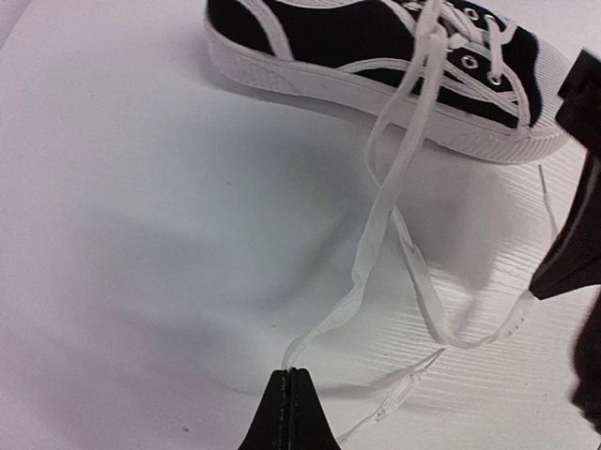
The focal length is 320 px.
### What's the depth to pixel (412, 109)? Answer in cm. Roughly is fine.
Roughly 15 cm.

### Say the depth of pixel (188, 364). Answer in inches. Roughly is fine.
Roughly 7 in.

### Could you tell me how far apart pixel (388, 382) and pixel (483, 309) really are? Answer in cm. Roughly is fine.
Roughly 7 cm.

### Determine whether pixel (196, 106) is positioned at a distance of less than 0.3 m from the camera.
Yes.

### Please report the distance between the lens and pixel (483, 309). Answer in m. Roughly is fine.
Roughly 0.16 m.

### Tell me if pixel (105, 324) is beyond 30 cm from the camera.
No.

